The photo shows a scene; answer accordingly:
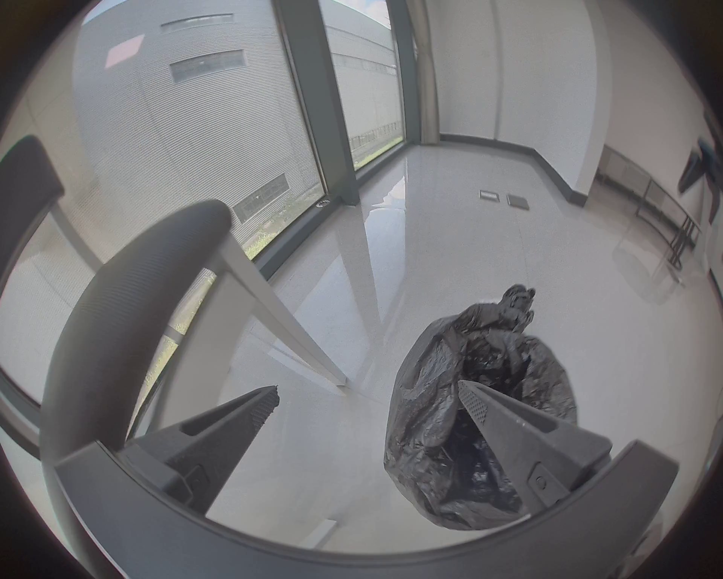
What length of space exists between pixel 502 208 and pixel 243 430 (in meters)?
1.152

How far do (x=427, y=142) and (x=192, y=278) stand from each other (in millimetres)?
2334

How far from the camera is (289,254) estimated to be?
2.516ft

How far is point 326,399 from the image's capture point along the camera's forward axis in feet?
1.373

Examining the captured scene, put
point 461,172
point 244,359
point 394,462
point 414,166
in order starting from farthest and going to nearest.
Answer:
point 414,166, point 461,172, point 244,359, point 394,462

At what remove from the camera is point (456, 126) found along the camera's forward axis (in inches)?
62.14

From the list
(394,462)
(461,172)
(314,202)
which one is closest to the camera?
(394,462)

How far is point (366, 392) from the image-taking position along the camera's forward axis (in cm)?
41.9

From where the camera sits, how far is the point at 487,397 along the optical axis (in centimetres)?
6.8

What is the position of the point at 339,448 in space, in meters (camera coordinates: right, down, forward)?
(-0.047, 0.338, 0.346)

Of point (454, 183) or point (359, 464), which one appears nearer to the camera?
point (359, 464)

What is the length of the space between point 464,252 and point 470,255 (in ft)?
0.078

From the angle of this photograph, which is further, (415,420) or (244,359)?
(244,359)

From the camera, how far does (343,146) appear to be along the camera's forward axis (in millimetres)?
740

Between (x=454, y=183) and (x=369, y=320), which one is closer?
(x=369, y=320)

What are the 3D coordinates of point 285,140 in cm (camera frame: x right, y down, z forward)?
(-31.6, -62.5, 65.2)

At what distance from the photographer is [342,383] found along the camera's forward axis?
0.424 m

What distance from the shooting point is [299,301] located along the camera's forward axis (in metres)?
0.621

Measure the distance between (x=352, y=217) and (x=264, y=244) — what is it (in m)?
0.423

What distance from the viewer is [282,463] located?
1.082ft

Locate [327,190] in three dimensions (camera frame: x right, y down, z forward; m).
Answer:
(-0.180, -0.527, 0.949)

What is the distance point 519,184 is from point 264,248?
1.551m

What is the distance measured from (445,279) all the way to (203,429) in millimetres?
628
